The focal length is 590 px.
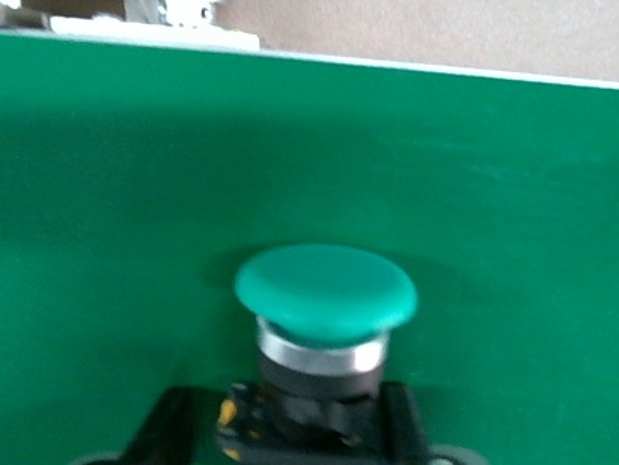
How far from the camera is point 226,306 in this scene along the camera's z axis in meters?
0.145

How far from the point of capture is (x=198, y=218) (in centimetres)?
13.9

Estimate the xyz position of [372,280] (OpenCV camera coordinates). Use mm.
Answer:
(14, 10, 128)

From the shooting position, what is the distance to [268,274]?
0.128 metres

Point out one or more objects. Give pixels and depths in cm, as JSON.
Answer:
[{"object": "green-capped button", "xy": [323, 289], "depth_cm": 12.4}]

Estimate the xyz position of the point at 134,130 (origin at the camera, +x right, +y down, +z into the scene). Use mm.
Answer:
(-40, -24, 133)

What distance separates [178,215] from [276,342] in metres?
0.039

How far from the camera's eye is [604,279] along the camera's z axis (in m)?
0.141

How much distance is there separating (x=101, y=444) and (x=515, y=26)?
18.0 cm

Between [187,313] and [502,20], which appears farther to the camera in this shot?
[502,20]

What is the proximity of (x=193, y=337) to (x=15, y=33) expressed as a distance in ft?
0.267

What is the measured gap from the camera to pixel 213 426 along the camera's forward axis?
0.153 meters

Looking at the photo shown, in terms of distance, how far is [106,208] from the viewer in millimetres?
139

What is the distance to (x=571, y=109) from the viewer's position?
13.0 cm

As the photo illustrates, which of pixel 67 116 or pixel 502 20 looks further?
pixel 502 20

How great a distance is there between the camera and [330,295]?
122mm

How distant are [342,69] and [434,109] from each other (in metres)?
0.023
